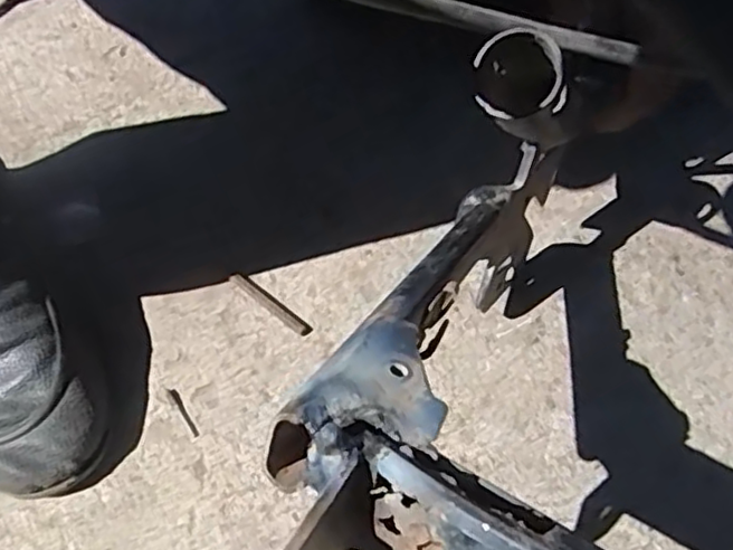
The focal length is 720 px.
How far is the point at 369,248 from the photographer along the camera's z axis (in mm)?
468

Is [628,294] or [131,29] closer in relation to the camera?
[628,294]

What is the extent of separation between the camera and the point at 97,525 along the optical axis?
37.3 cm

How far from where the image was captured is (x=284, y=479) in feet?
0.712

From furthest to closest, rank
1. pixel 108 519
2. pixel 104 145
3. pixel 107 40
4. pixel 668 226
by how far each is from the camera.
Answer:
1. pixel 107 40
2. pixel 104 145
3. pixel 668 226
4. pixel 108 519

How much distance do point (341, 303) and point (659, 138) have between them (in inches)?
10.12

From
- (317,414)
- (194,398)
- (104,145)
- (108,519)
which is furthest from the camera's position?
(104,145)

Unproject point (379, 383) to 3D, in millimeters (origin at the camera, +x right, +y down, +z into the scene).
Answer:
(4, 33, 215)

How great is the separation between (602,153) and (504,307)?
14.6cm

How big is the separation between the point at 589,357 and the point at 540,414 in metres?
0.048

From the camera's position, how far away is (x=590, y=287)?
44.4cm

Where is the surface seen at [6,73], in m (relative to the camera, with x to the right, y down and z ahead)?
(-0.293, -0.164, 0.583)

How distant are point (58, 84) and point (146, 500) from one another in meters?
0.360

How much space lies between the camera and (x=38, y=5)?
63.6cm

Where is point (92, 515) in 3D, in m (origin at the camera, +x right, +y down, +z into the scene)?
(-0.144, 0.126, 0.376)

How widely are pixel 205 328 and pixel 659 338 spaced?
0.272 metres

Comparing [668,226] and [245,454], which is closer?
[245,454]

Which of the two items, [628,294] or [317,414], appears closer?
[317,414]

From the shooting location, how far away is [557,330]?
1.402 feet

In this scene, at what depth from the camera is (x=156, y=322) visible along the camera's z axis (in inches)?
17.45

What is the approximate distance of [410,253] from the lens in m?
0.466

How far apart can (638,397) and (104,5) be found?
0.546 meters

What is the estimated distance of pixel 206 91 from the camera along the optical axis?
0.561 metres
